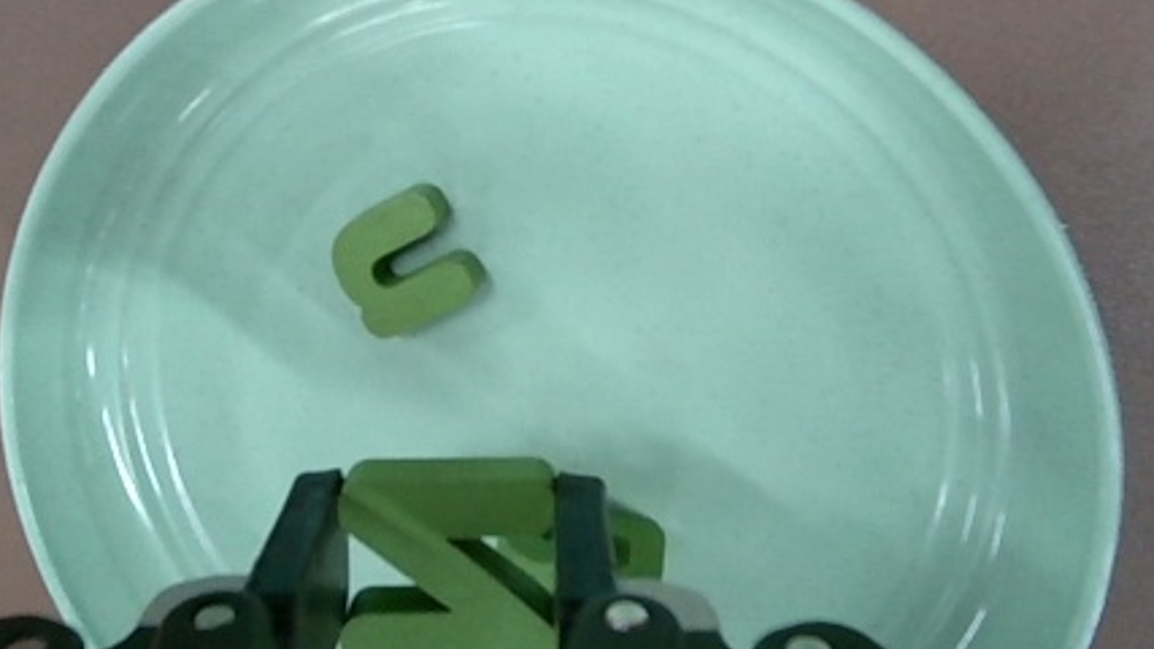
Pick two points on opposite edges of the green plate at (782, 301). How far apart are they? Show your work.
Real span: about 18.4 cm
Opposite edges: (19, 237), (1107, 355)
Span in pixels = sqrt((1107 - 19)^2 + (355 - 237)^2) = 1094 px
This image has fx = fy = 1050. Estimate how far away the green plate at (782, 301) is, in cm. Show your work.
Depth = focal length * real span / span in pixels = 1050 * 18.4 / 1094 = 17.7 cm
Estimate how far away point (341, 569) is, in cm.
15.5
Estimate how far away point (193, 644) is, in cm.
11.2
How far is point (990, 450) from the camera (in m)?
0.182
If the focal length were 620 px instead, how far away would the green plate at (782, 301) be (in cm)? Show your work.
Depth = focal length * real span / span in pixels = 620 * 18.4 / 1094 = 10.4 cm
